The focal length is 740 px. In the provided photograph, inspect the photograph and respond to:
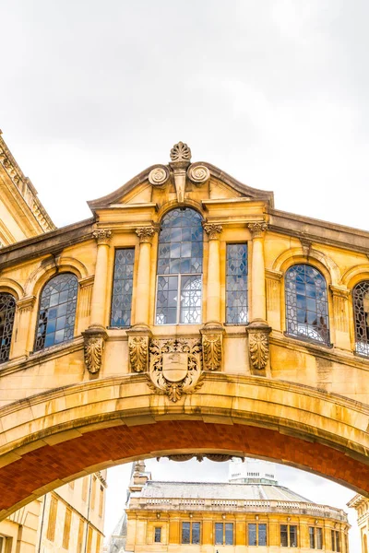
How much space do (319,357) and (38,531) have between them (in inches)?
552

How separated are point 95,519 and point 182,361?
22530 millimetres

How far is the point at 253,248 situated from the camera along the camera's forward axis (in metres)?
16.7

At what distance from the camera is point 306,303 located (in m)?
16.5

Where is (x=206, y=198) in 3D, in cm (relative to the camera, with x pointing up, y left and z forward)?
(183, -51, 1725)

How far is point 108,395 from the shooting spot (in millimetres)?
16047

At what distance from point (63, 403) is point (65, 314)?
2.21 meters

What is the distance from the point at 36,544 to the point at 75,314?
11.6 meters

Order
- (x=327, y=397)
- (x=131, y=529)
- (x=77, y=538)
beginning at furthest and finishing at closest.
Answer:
(x=131, y=529)
(x=77, y=538)
(x=327, y=397)

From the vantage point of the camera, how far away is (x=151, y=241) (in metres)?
17.2

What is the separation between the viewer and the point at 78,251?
17.7m

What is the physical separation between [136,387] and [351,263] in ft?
18.2

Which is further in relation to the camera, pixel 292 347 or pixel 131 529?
pixel 131 529

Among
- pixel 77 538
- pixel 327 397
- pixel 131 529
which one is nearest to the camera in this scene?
pixel 327 397

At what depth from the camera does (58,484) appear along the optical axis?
1995cm

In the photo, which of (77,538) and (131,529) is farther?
(131,529)

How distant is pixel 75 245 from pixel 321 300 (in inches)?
235

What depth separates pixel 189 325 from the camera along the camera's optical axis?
643 inches

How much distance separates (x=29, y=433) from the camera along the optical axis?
53.4 ft

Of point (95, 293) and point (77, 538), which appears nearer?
point (95, 293)

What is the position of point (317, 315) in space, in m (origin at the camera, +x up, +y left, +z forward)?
(-0.87, -2.97, 16.39)

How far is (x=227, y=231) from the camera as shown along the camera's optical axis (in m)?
17.1

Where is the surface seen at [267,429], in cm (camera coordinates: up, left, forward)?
(-338, -185, 1628)
